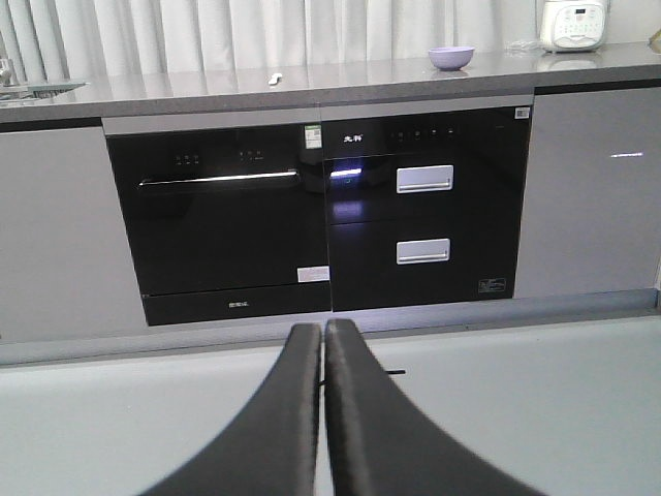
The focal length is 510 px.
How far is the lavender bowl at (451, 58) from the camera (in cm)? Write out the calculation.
True size ≈ 11.5 cm
Opposite edges: (430, 58), (471, 58)
Size in the image = 471 − 430 = 41 px
Depth = focal length × true size / size in the image = 510 × 11.5 / 41 = 143.0 cm
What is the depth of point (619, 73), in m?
1.371
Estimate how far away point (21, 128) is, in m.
1.360
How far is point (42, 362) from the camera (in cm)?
165.6
